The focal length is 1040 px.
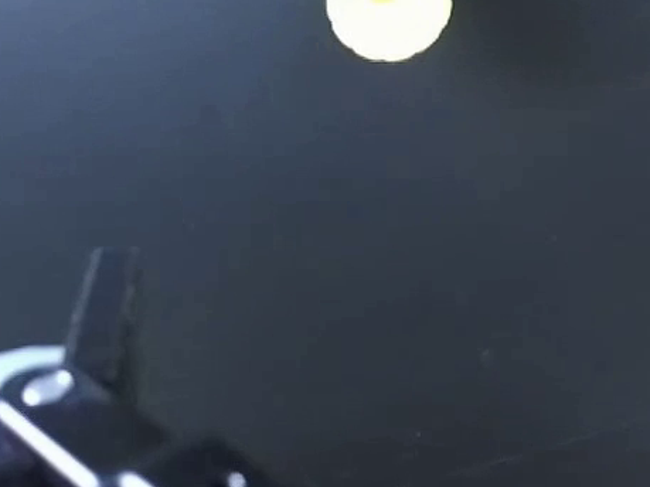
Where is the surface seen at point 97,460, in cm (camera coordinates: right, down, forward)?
(-2.2, 2.1, 9.9)

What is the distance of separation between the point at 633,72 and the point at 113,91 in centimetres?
19.6

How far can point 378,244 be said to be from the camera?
43.2 cm

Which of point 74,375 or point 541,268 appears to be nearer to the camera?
point 74,375

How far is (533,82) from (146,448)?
0.323 meters

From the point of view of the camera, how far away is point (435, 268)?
1.435 feet

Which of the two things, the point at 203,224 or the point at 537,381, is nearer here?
the point at 203,224

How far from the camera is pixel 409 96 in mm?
399

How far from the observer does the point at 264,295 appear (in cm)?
44.4

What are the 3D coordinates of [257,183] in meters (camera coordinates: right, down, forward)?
(-0.028, -0.024, 0.416)

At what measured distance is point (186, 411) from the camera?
1.555ft

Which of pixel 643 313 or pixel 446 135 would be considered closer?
pixel 446 135

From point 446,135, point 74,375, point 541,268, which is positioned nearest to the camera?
point 74,375

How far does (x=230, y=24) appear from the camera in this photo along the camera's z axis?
0.383 metres

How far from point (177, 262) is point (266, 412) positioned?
0.087 m

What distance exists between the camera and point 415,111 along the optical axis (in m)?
0.402

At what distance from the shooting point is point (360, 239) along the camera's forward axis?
431 millimetres

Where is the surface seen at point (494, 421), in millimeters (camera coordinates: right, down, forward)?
(74, 78, 478)

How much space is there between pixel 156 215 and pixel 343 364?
0.352 ft

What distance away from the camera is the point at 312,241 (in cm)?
43.0

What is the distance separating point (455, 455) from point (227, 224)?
156 mm

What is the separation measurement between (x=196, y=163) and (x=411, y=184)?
86 millimetres

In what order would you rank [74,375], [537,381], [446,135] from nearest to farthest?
1. [74,375]
2. [446,135]
3. [537,381]
